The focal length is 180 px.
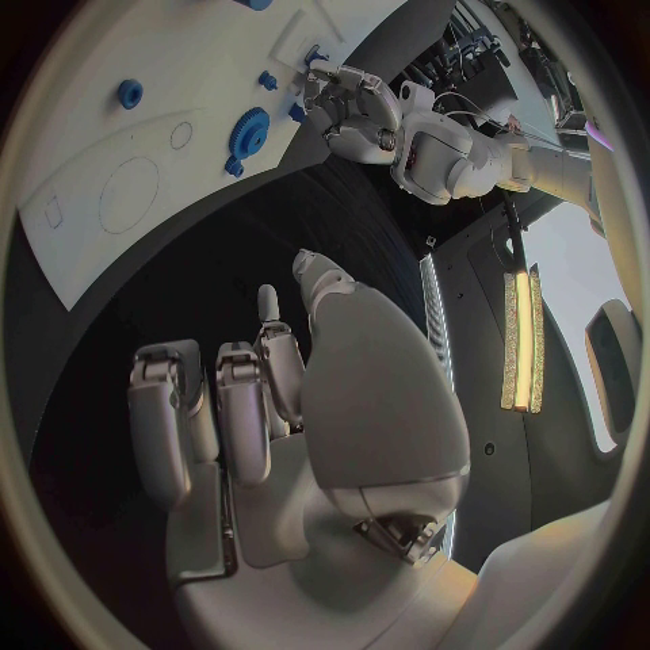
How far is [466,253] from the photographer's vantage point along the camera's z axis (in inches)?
67.04

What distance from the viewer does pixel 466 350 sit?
132.3cm

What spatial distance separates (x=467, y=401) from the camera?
1130 mm

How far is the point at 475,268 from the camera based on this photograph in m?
1.51

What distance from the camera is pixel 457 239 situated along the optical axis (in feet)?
6.34

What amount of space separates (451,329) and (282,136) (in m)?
1.93

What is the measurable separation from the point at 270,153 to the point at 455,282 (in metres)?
2.19

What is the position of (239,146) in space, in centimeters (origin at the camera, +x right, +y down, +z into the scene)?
(-10.2, -18.1, 17.6)

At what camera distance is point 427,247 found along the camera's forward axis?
235.7 centimetres

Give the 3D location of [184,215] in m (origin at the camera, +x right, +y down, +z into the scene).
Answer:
(-0.212, -0.138, 0.222)

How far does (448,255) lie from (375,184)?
1.23 meters

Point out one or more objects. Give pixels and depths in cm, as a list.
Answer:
- disc (248, 133): 16.8 cm

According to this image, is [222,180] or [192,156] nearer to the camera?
[192,156]

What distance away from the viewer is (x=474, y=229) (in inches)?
66.21

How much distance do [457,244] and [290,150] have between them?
2.46 m

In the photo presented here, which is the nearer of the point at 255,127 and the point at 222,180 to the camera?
the point at 255,127

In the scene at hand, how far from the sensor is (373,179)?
82.26 inches
